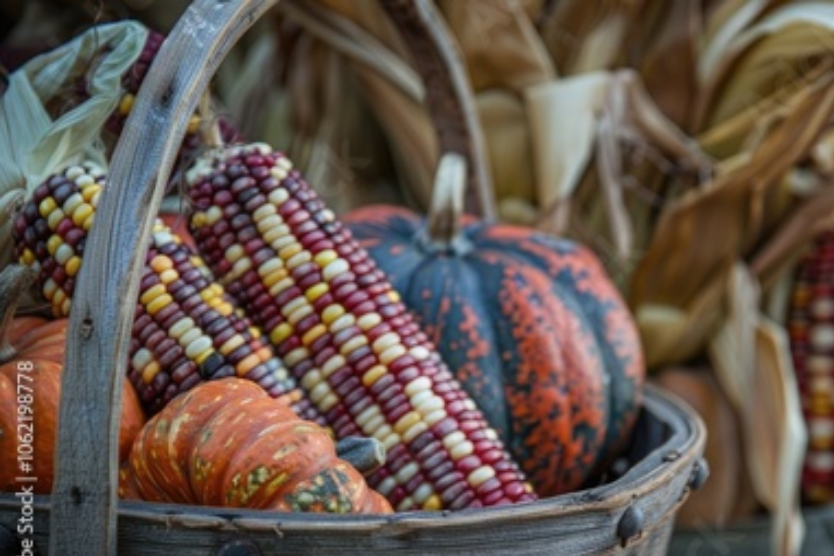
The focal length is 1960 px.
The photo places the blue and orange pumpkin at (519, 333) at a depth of 79.4 cm.
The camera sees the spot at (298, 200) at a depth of 74.2 cm.
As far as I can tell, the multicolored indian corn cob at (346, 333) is 73.2 cm from the camera.
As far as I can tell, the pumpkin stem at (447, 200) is 81.2 cm from the camera.
